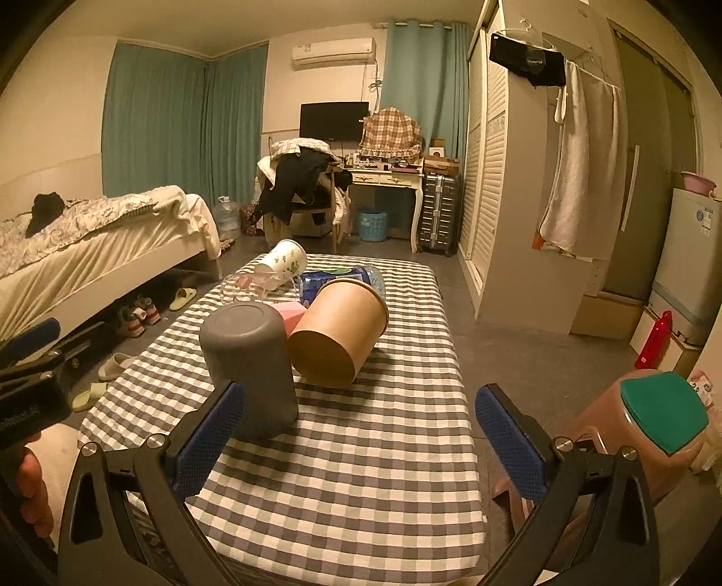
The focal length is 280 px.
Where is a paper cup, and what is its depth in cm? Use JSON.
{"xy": [337, 334], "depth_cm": 24.0}
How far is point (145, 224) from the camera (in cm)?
104.4
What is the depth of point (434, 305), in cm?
43.7
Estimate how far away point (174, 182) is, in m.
2.611
